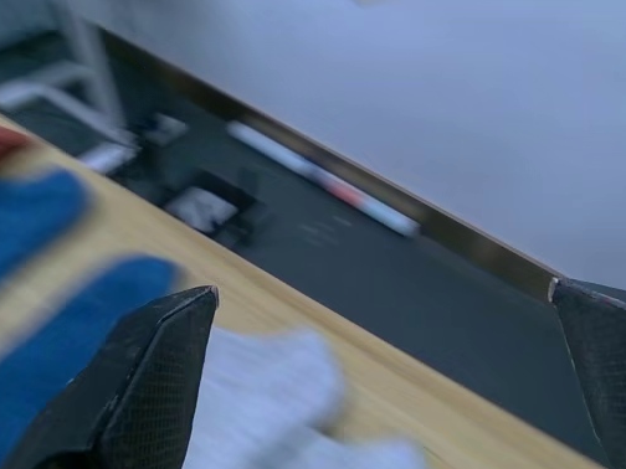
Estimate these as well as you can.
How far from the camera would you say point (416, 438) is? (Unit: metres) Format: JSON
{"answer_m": 0.259}
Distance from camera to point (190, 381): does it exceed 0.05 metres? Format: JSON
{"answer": true}
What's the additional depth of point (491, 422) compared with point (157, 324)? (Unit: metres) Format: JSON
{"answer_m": 0.183}
